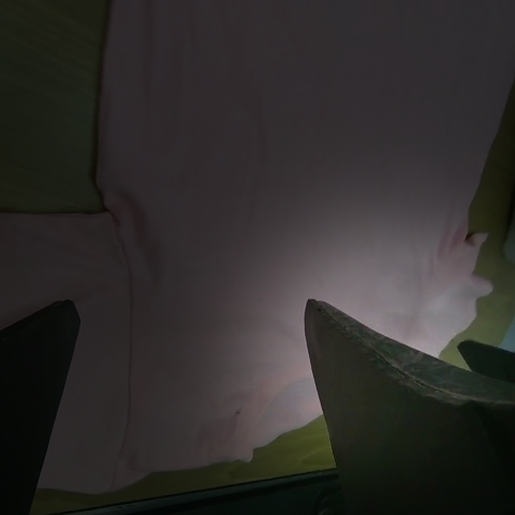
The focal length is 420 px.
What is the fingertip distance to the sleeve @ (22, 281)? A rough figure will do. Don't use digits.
one hundred seventeen millimetres

